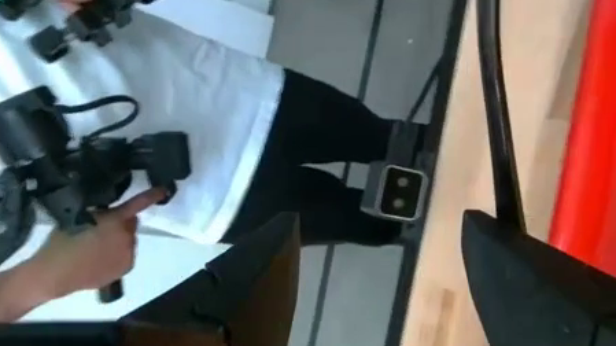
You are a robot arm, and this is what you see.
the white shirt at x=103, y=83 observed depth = 0.57 meters
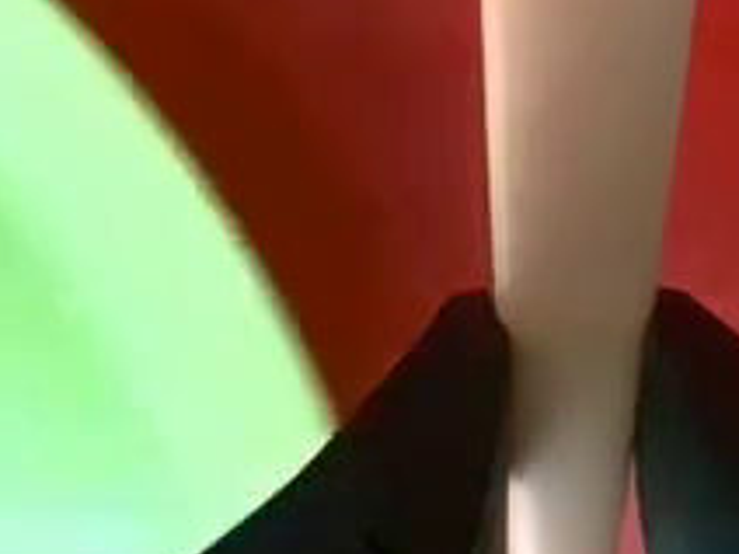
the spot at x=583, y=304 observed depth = 0.10 meters
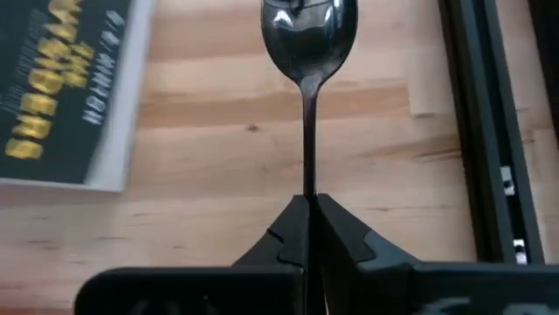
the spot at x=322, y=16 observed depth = 0.10 meters
